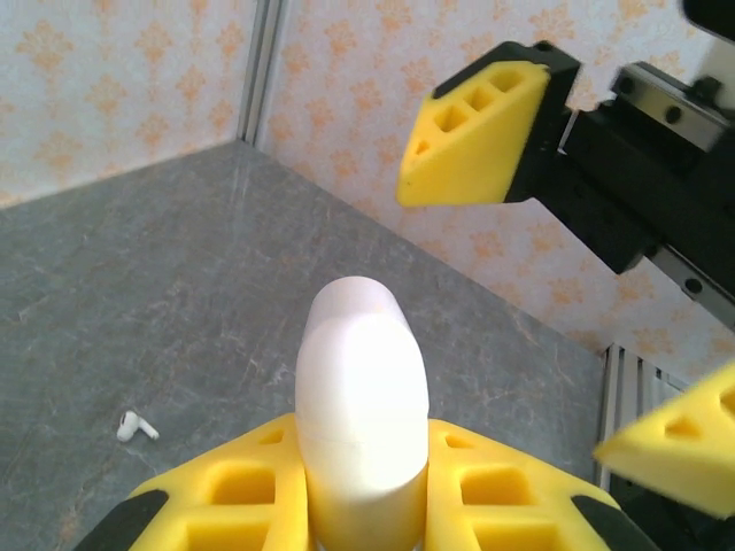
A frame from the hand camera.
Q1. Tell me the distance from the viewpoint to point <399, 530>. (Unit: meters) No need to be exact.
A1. 0.07

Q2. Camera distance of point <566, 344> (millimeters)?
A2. 655

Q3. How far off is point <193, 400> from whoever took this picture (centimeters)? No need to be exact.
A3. 41

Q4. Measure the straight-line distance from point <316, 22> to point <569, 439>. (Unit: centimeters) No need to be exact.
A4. 69

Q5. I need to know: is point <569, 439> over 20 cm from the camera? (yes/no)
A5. Yes

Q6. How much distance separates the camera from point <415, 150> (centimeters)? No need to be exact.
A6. 15

